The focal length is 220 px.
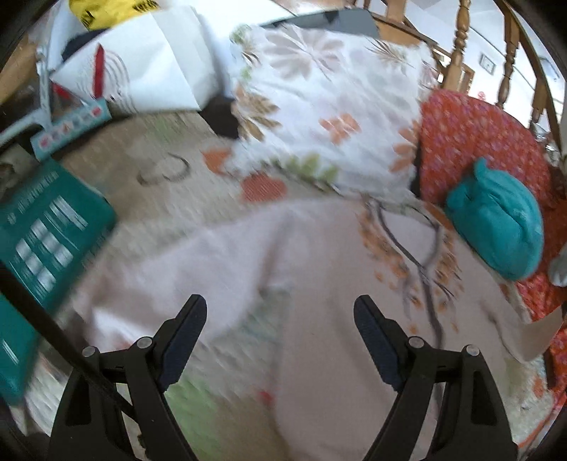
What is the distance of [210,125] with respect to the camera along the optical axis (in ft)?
1.682

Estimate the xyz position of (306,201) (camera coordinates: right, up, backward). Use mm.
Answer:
(45, 61, -371)

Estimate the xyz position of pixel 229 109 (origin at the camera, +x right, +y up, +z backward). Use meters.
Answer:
(-0.133, 0.330, -0.479)

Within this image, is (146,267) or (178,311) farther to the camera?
(146,267)

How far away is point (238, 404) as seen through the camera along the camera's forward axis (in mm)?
149

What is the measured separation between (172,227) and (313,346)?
0.775 feet

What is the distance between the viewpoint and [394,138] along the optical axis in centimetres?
35.5

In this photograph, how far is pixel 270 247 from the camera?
294 millimetres

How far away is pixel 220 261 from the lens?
26.0 centimetres

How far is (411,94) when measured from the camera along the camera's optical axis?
1.021 ft

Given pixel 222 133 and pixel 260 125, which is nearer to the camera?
pixel 260 125

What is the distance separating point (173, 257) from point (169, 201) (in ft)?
0.360

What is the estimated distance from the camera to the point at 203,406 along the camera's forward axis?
139 millimetres

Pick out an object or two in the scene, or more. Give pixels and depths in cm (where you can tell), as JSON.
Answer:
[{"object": "orange floral blanket", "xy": [470, 142]}, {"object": "green box", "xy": [46, 233]}, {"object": "pale pink sweater", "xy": [341, 319], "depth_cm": 22.9}, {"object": "white bag", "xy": [142, 71]}, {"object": "flowered pillow", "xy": [329, 106], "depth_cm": 35.6}]

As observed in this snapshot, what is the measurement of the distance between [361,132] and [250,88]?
0.252m

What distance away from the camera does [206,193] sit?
33.7cm

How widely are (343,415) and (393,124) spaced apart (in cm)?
46.5

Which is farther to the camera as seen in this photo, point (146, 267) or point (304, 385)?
point (146, 267)
